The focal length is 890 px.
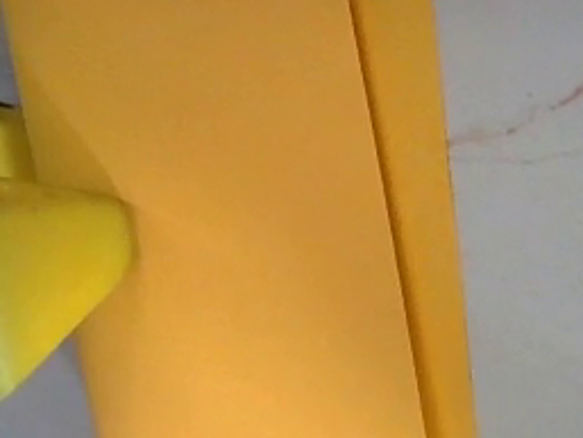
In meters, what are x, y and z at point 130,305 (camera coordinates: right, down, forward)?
(-0.035, 0.018, 0.188)

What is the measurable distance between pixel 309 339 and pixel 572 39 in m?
0.075

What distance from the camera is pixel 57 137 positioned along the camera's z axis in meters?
0.184

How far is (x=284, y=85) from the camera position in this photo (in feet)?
0.515

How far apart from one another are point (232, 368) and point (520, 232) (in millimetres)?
70

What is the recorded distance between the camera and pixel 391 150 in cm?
14.8

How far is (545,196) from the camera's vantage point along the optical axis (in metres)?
0.129

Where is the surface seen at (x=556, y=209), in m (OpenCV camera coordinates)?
(0.037, -0.001, 0.129)

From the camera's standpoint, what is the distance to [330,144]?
15.4 centimetres

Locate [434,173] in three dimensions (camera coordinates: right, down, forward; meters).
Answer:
(0.022, -0.007, 0.143)

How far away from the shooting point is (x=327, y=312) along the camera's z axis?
0.164m

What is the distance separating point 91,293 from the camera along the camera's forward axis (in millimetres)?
166

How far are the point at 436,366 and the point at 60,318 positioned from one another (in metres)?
0.067

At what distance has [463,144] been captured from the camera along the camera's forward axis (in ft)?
0.450

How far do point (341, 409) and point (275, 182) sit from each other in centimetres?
4.4

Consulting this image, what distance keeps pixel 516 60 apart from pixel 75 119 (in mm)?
92

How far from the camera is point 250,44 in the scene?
0.158 meters

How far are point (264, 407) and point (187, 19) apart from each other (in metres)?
0.077
